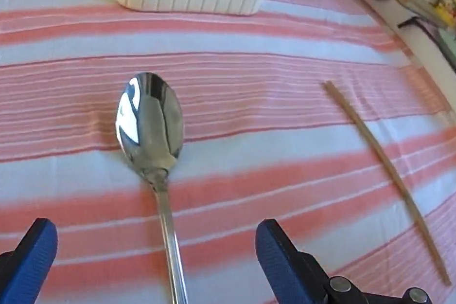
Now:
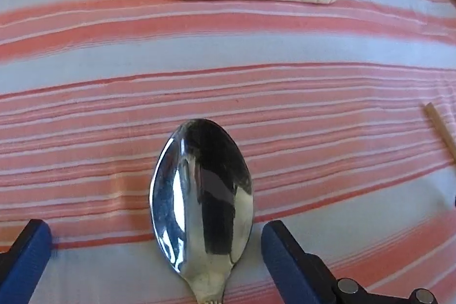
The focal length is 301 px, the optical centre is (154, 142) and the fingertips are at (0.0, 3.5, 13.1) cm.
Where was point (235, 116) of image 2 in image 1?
[171, 81]
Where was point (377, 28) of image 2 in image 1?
[289, 32]
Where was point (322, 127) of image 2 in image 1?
[234, 90]
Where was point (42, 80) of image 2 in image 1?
[38, 57]
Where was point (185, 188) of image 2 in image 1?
[138, 110]
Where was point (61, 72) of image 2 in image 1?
[53, 52]
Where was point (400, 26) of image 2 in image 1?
[312, 31]
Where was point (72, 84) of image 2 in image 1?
[60, 59]
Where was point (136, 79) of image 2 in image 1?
[104, 58]
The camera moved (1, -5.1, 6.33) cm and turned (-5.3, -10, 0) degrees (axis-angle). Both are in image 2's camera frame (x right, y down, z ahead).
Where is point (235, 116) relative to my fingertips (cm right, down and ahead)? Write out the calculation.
In image 1: (171, 81)
Lens distortion: small
Corrected for the turn = (171, 81) rotated by (5.3, 10, 0) degrees = (226, 49)
Shift in y = 49 - 116 = -67 px
Pixels from centre = 49 - 142 = -93 px
Depth = (focal length * move down - pixels from centre * move ahead) / shift = (301 * (-5.1) - (-93) * 6.33) / (-67) = (-1535.1 - (-588.69)) / (-67) = -946.41 / (-67) = 14.1 cm
Right of the camera = (x - centre x) * depth / focal length = (235 - 154) * 14.1 / 301 = 3.8 cm
Down from the camera = (y - centre y) * depth / focal length = (116 - 142) * 14.1 / 301 = -1.2 cm
Offset = (right, down, depth) - fingertips = (3.8, -1.2, 14.1) - (0.0, 3.5, 13.1) = (3.8, -4.7, 1.0) cm
Would closing now pinch that exact spot? no
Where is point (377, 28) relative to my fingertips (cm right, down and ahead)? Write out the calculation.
In image 1: (289, 32)
Lens distortion: too large to triangulate
Estimated depth ~ 18.1 cm
Right of the camera ~ 18.2 cm
Down from the camera ~ -9.3 cm
Offset = (right, down, depth) - fingertips = (18.2, -9.3, 18.1) - (0.0, 3.5, 13.1) = (18.2, -12.8, 5.0) cm
Would closing now pinch that exact spot? no
